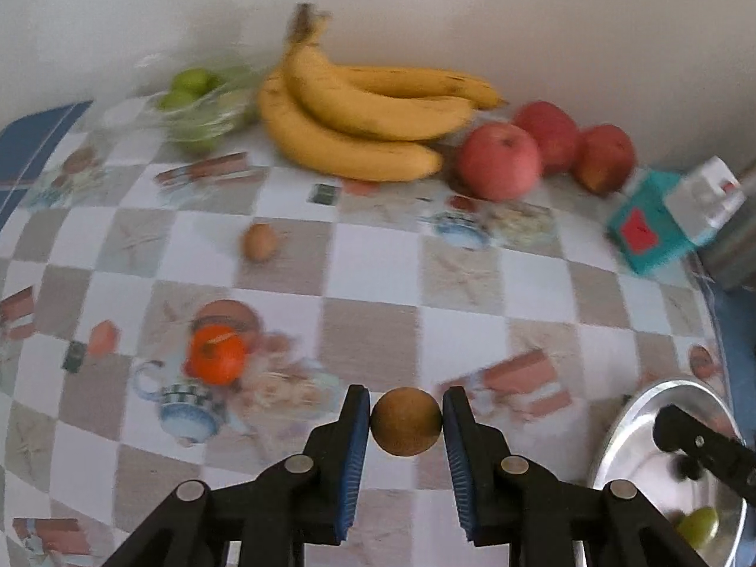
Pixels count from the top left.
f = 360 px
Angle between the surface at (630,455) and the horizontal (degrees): 4 deg
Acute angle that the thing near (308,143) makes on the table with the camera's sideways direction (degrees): 23 deg
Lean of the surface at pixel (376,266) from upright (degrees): 90 deg
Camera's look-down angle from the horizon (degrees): 62 deg
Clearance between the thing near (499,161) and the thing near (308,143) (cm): 1.5 cm
